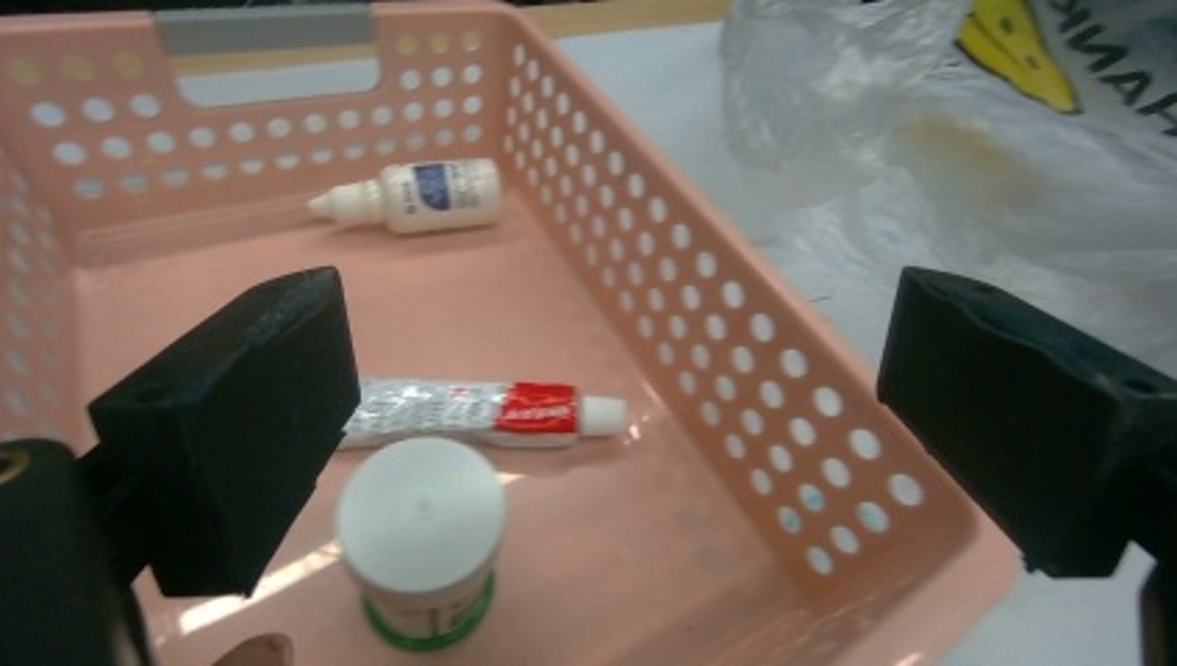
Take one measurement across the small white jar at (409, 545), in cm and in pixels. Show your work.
True size: about 3.7 cm
Edges: (340, 545), (501, 545)
Apparent size = 501 - 340 = 161 px
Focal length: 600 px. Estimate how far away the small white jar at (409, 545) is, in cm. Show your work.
Depth = focal length * true size / apparent size = 600 * 3.7 / 161 = 13.8 cm
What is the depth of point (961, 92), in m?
0.48
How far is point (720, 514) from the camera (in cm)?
21.7
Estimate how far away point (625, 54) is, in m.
0.45
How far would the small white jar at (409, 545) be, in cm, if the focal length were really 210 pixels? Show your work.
Depth = focal length * true size / apparent size = 210 * 3.7 / 161 = 4.8 cm
